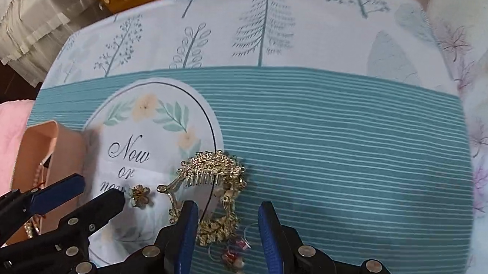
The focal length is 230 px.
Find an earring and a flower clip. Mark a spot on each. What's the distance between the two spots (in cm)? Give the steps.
Earring: pixel (234, 256), depth ≈ 15.2 cm
Flower clip: pixel (140, 195), depth ≈ 18.9 cm
Offset in the image plane ≈ 9.0 cm
Depth offset = 18.9 - 15.2 = 3.7 cm
Straight-line distance = √(offset in the image plane² + depth offset²) = √(9.0² + 3.7²) = 9.7 cm
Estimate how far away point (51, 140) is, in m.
0.268
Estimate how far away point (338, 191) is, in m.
0.148
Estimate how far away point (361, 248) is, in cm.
13.0
